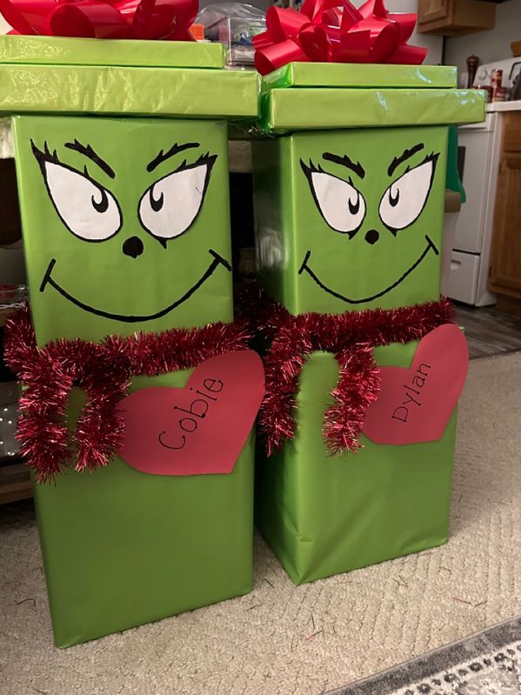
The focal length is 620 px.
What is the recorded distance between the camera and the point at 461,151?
288 centimetres

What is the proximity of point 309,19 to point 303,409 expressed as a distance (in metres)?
0.63

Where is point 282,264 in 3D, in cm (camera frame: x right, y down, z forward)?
(4, -13, 99)

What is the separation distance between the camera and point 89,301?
0.86 m

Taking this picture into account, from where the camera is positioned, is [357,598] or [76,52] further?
[357,598]

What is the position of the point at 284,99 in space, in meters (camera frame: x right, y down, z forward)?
(0.03, -0.35, 0.85)

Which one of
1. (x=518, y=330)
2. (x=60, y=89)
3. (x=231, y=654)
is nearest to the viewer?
(x=60, y=89)

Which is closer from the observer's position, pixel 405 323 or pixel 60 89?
pixel 60 89

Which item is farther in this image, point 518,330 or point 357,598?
point 518,330

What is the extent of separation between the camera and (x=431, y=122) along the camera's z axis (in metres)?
0.96

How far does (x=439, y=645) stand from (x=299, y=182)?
0.74 meters

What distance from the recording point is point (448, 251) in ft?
5.15

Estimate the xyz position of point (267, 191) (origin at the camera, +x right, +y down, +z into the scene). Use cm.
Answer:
(1, -26, 102)

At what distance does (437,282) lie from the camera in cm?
106

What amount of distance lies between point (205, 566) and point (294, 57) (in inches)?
32.9

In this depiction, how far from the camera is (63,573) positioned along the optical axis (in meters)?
0.95

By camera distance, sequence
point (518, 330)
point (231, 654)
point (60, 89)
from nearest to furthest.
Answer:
1. point (60, 89)
2. point (231, 654)
3. point (518, 330)

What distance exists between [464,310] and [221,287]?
225cm

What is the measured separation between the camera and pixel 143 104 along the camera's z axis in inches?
31.8

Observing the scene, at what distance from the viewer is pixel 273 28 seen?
3.26 feet

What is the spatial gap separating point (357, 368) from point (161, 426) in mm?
318

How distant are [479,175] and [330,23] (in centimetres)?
208

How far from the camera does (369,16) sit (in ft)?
3.14
